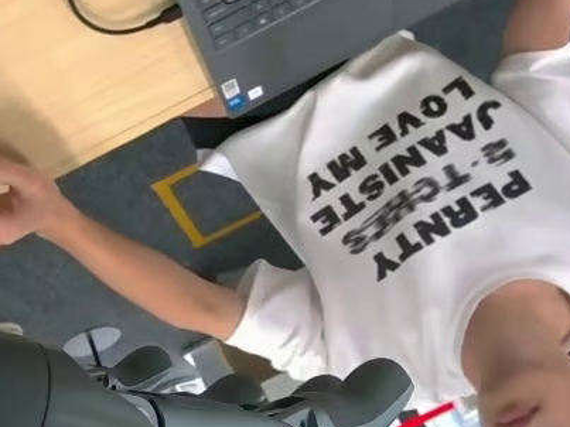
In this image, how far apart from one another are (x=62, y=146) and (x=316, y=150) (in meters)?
0.353

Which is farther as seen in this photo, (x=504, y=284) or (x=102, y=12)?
(x=504, y=284)

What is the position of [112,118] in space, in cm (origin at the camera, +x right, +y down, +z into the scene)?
(-17.0, -9.4, 58.8)

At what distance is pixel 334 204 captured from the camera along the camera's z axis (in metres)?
0.798

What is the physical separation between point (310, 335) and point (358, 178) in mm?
211

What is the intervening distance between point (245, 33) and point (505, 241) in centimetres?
36.6

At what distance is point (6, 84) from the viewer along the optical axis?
495 millimetres

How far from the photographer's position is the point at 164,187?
6.795 ft

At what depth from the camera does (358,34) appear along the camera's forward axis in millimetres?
653

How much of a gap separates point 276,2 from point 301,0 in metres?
0.030

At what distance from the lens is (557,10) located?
2.363ft

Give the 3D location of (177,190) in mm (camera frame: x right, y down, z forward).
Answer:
(-382, -82, 2130)

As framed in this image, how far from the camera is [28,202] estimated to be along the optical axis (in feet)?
1.774

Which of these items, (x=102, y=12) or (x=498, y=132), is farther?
(x=498, y=132)

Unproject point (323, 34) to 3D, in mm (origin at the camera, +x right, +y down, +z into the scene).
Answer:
(37, -179, 625)

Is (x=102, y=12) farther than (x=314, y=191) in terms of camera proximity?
No

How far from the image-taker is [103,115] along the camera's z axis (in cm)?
58.2

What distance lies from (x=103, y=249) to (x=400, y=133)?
392 mm

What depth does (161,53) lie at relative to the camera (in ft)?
1.820

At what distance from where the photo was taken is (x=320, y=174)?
818mm

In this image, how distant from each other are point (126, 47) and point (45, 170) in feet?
0.526
